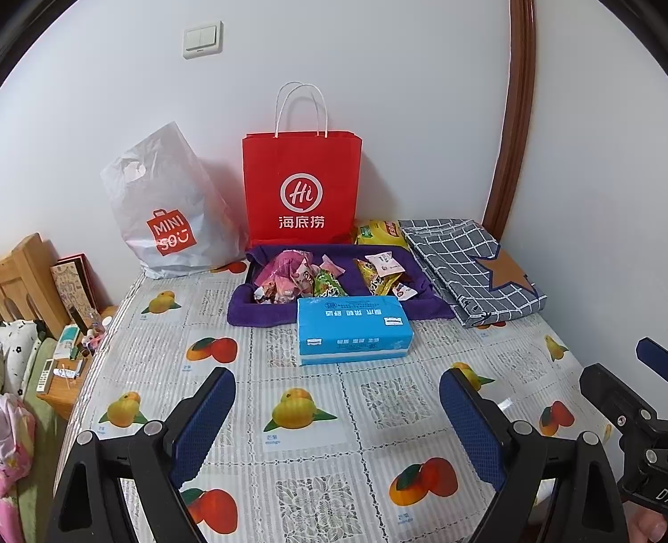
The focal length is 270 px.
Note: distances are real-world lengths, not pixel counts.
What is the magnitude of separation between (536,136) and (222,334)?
88.5 cm

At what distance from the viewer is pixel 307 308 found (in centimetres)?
38.0

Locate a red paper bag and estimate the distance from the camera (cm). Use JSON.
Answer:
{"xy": [302, 191], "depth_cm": 53.7}

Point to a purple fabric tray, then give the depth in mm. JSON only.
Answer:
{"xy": [249, 309], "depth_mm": 415}

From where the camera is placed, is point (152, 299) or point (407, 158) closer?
point (152, 299)

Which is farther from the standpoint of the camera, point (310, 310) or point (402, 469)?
point (310, 310)

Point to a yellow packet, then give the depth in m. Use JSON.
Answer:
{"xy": [380, 233], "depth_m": 0.652}

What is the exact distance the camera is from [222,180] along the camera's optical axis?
588 millimetres

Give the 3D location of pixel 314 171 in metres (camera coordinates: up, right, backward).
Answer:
(0.198, -0.039, -0.514)

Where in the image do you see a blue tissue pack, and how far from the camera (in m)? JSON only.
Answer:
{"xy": [354, 329], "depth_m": 0.352}

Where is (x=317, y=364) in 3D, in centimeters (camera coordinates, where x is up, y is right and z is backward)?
(-12.9, -2.3, -36.8)

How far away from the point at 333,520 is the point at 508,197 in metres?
0.860

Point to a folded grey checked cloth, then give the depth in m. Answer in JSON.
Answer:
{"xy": [467, 267], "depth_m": 0.581}

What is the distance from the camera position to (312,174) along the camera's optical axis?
51.7 cm

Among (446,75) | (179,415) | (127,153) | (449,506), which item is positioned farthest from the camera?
(446,75)

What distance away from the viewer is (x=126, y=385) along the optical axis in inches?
11.58

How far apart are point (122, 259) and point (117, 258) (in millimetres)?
18

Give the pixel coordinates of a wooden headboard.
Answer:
(17,280)

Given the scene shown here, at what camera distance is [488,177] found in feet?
2.285

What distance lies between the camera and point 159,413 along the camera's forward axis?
10.64 inches

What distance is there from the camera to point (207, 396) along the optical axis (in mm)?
83

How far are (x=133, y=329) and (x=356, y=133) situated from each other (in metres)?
0.624

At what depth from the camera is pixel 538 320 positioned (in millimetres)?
471
